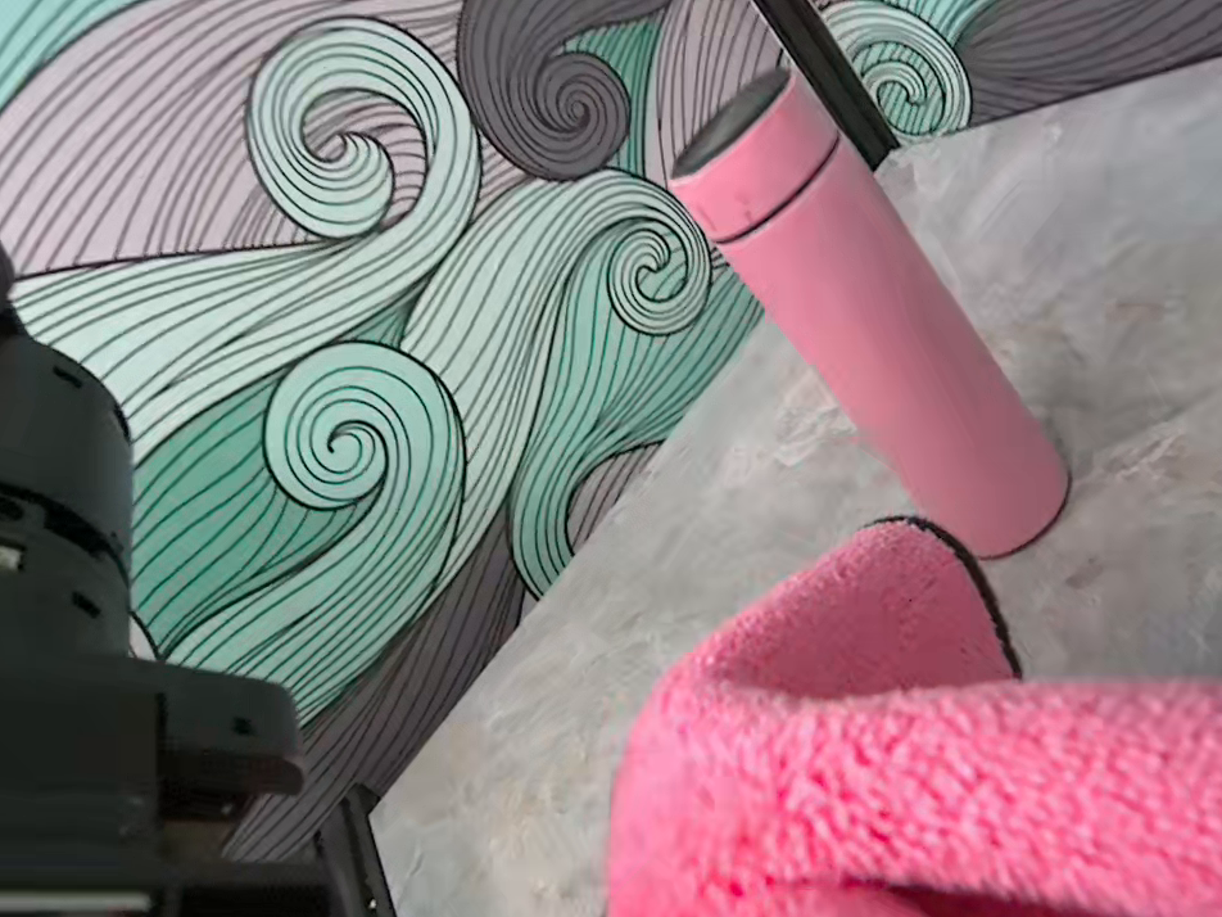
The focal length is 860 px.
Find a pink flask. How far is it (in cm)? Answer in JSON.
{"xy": [775, 188], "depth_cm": 32.3}
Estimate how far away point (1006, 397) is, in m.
0.38
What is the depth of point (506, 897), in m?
0.49
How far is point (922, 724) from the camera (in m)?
0.06
